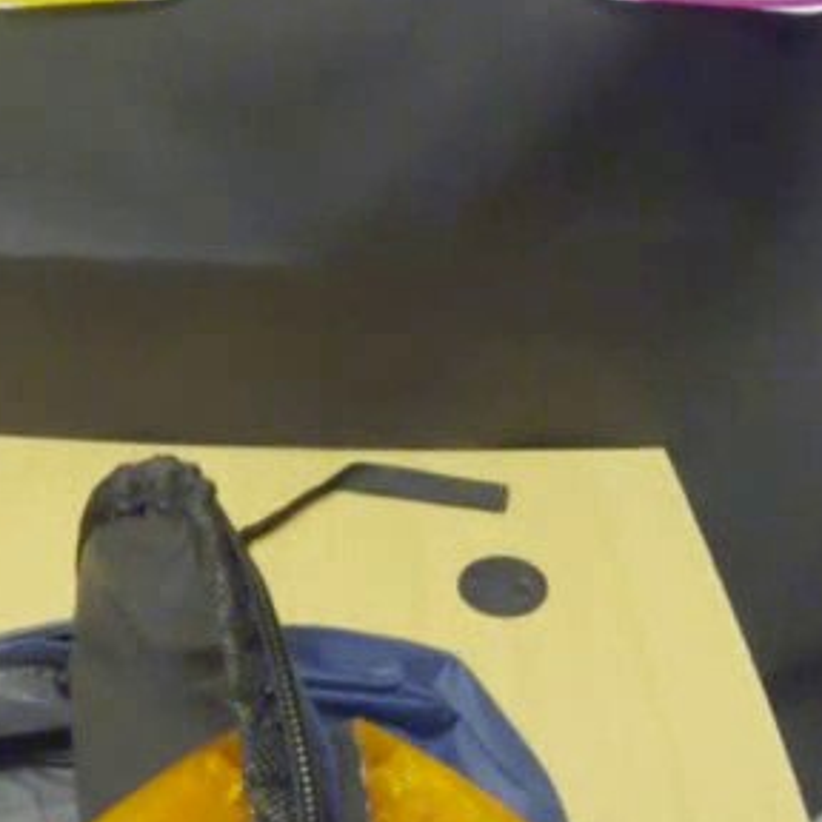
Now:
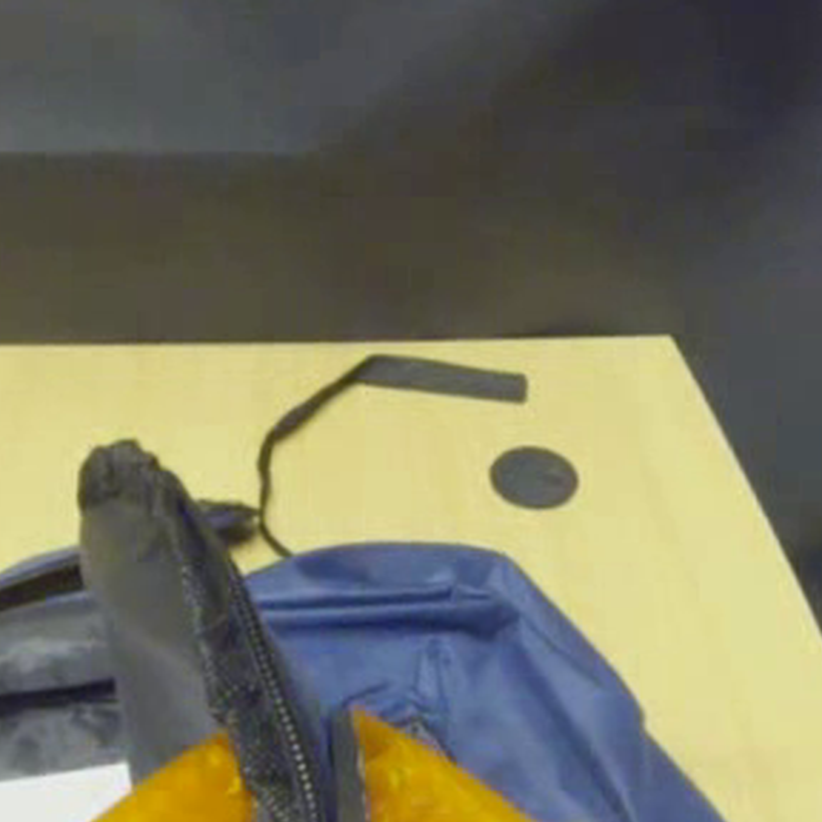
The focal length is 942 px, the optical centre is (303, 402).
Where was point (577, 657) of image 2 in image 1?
[513, 765]
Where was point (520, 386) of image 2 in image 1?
[502, 496]
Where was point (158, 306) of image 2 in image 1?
[151, 405]
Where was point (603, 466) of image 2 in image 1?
[576, 577]
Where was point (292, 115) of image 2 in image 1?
[272, 222]
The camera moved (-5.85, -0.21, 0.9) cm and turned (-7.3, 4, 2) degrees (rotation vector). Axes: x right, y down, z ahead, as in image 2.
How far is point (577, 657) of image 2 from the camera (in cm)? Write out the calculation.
In image 1: (513, 765)
Lens distortion: too large to triangulate
Estimated depth ~ 41.5 cm
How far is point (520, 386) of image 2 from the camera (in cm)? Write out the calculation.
In image 1: (502, 496)
Lens distortion: too large to triangulate
Estimated depth ~ 64.4 cm
